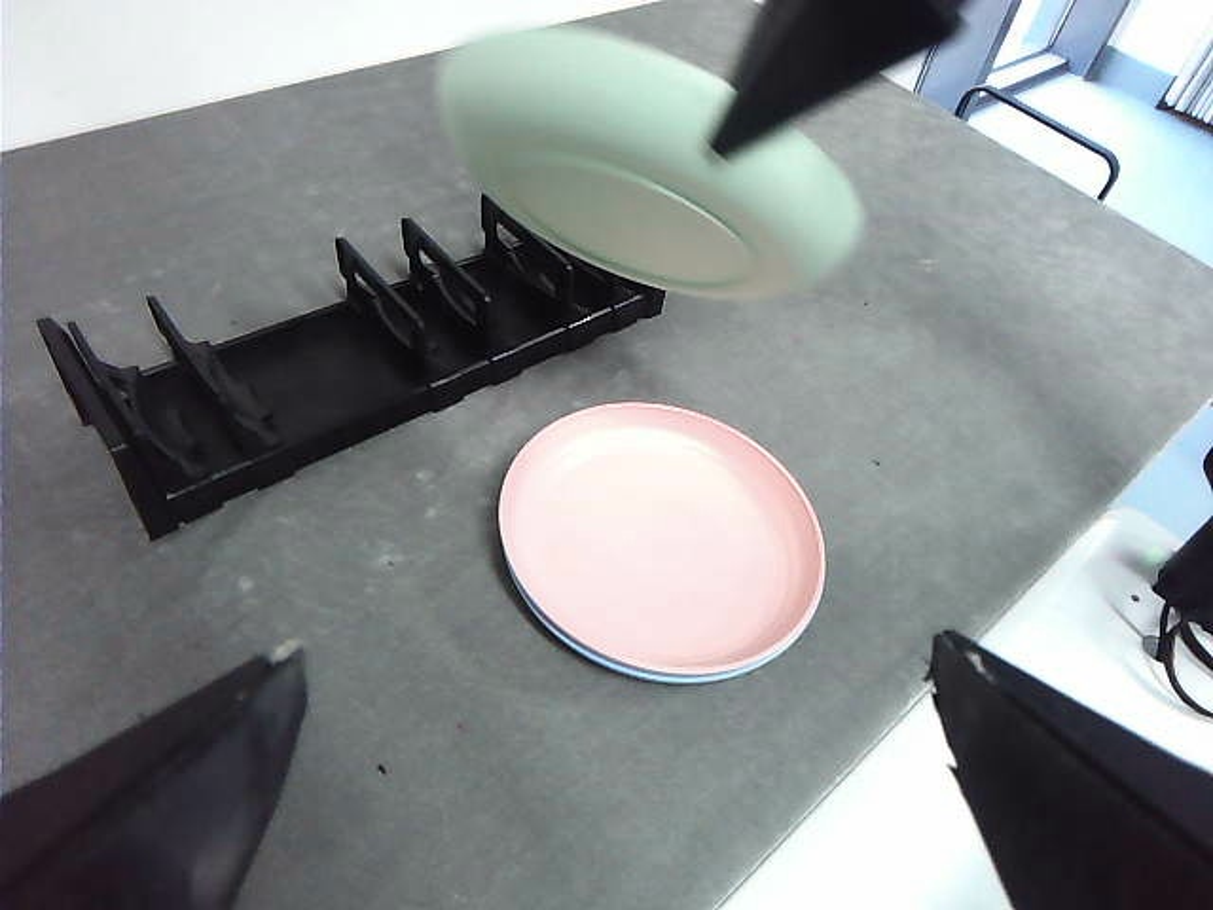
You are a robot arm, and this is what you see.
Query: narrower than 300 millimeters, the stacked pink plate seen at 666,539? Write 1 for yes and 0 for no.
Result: 1
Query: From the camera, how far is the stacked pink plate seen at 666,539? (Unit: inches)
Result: 21 inches
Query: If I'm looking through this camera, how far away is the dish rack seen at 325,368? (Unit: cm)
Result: 60 centimeters
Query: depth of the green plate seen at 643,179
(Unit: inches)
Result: 14 inches
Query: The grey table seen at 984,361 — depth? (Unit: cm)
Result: 73 centimeters
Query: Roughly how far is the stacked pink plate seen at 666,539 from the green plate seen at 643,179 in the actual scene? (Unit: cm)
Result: 25 centimeters
